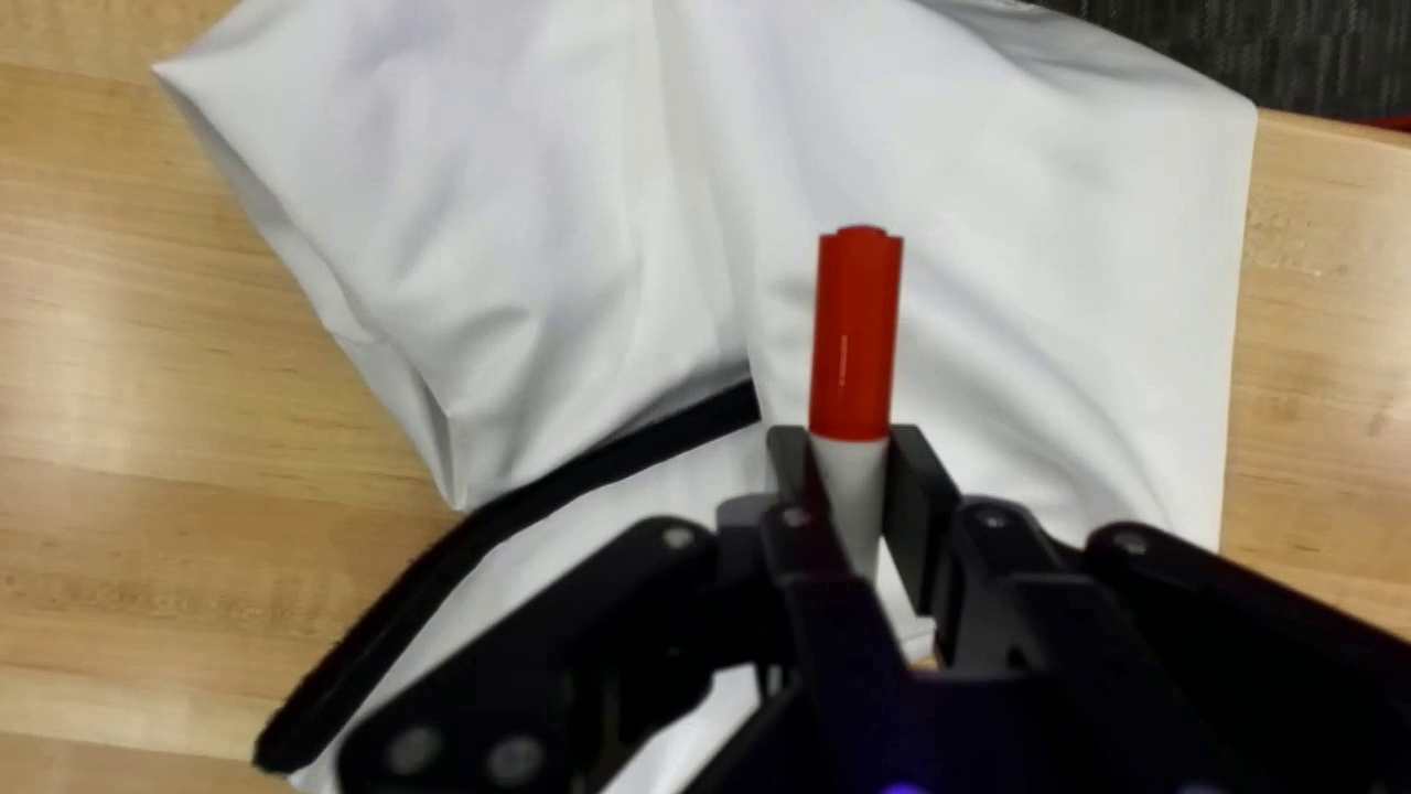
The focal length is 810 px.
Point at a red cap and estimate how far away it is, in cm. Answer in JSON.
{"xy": [860, 255], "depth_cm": 15.2}
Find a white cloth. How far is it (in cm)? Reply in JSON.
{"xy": [546, 178], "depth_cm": 25.0}
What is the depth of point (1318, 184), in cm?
27.6
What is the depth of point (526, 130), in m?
0.248
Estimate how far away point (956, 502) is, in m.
0.136
